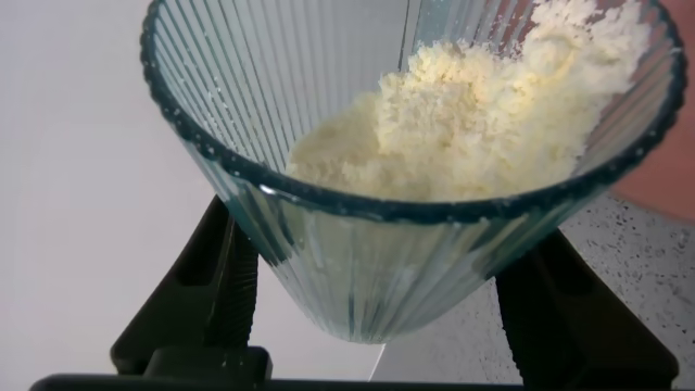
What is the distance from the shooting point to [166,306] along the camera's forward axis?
73mm

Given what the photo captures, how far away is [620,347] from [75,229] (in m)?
0.48

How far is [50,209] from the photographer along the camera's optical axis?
0.38 metres

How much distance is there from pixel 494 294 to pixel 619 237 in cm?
14.0

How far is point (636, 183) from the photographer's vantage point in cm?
11.6

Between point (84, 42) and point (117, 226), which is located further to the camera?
point (117, 226)

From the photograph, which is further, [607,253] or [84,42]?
[84,42]

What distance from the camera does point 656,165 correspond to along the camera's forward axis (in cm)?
11.7

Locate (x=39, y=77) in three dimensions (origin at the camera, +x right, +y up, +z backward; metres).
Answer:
(-0.275, 0.106, -0.317)

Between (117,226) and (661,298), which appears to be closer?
(661,298)

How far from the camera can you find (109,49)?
314mm

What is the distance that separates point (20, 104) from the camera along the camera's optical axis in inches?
12.78

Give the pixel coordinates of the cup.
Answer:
[358,272]

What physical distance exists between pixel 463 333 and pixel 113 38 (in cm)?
44.8

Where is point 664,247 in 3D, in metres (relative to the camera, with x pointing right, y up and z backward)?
(0.156, -0.026, -0.168)

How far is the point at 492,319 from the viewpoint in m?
0.32

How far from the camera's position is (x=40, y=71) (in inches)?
12.37

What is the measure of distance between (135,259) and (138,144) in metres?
0.15
